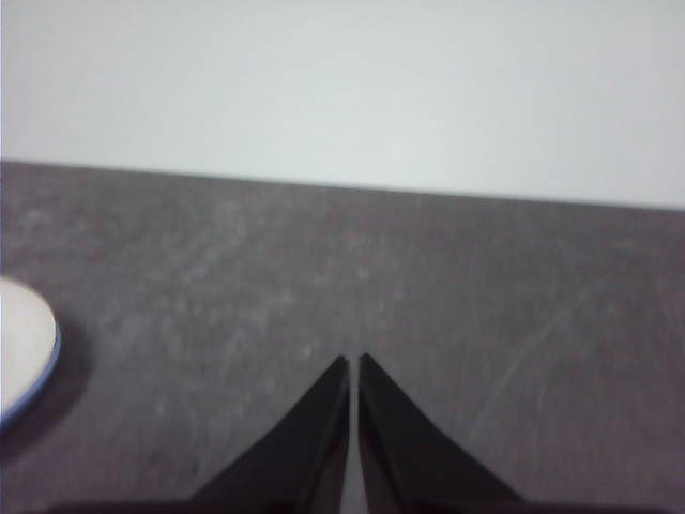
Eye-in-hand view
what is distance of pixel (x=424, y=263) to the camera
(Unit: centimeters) 51.5 centimeters
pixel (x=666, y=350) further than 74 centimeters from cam no
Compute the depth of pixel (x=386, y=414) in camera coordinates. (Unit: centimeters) 9.0 centimeters
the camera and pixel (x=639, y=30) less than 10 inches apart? no
